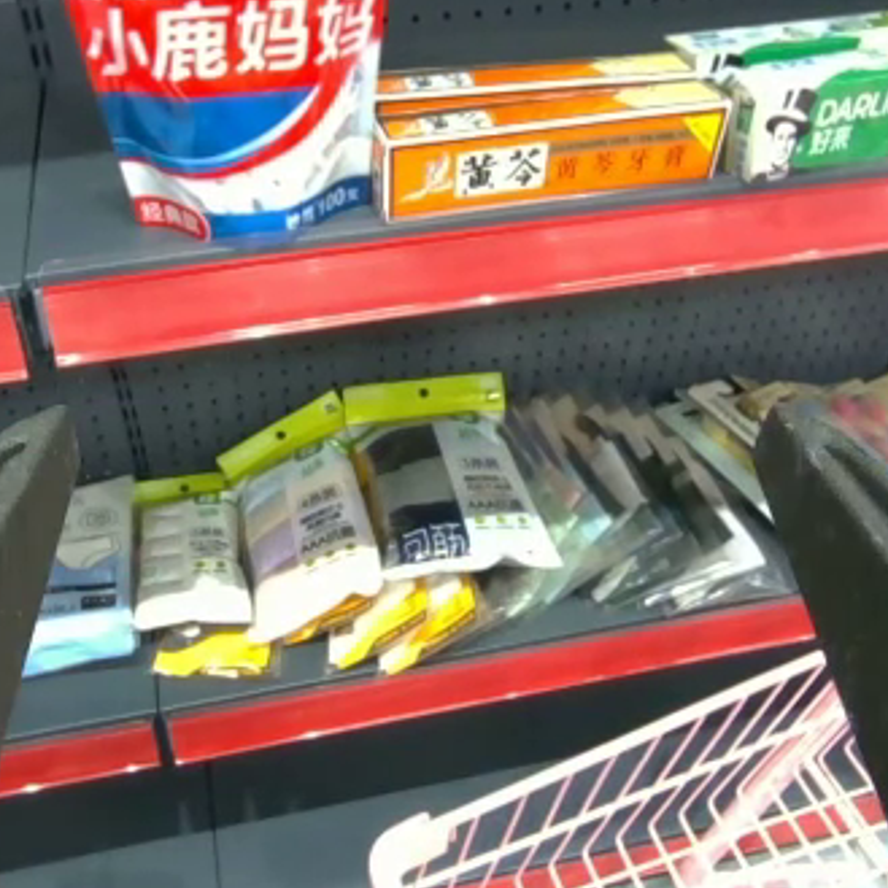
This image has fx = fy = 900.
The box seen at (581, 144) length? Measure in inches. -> ~7.4 inches.
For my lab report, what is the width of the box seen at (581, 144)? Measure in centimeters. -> ~4.8 centimeters.
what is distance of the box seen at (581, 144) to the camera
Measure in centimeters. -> ~45.5 centimeters.
